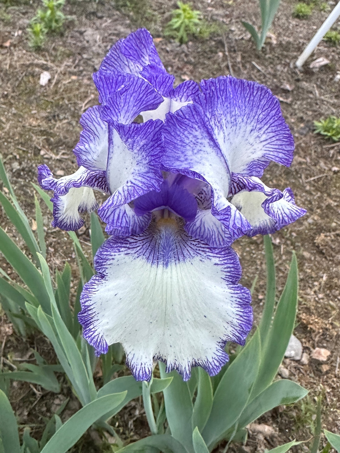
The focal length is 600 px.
camera to the point at (218, 199) distance pls
(Unit: centimetres)
Answer: 26.3 cm
From the viewpoint of this shot, is the point at (231, 307) under 10 cm away? (yes/no)
Answer: No
Checking: how far is the purple and white iris from my camera right now in centimetres?
Answer: 28.7 cm
how far away is the point at (199, 311) from the camera in this shot
(Unit: centimetres)
Answer: 27.5 cm
Camera-to-point at (103, 336) range in centimetres?
Answer: 27.8 cm
